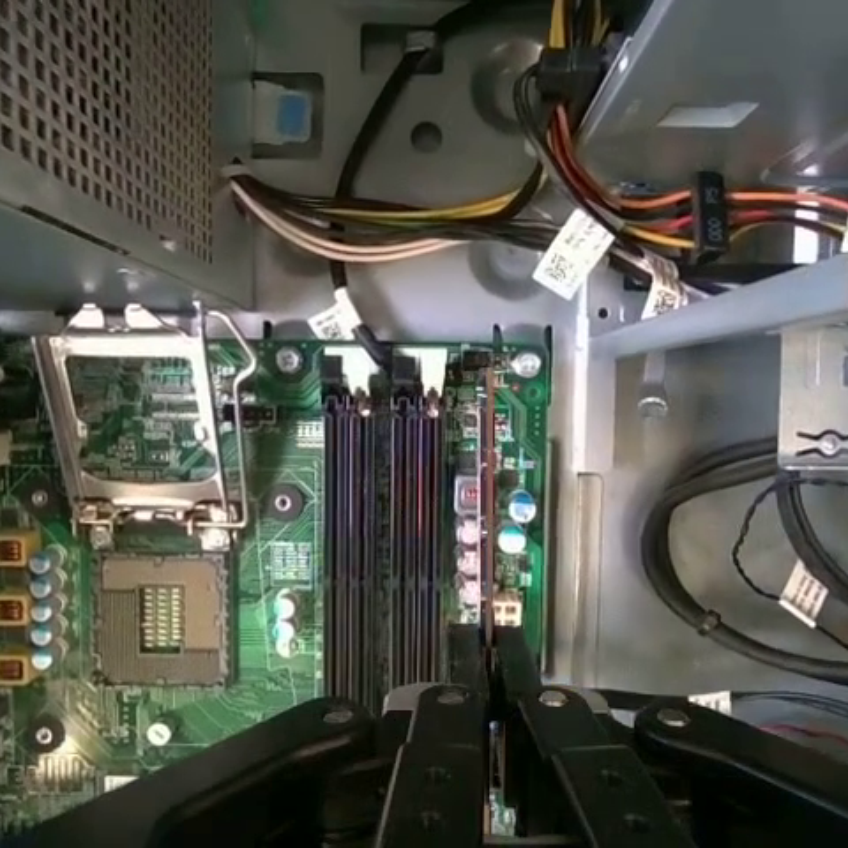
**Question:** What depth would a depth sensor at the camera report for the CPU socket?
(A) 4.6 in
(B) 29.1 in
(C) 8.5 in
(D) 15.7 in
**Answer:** (C) 8.5 in

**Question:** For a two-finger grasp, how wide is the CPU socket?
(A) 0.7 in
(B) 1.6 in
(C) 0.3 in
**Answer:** (B) 1.6 in

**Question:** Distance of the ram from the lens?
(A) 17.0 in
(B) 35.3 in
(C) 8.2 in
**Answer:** (C) 8.2 in

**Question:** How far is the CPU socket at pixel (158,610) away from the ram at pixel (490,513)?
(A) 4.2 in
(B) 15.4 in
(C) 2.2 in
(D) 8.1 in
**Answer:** (A) 4.2 in

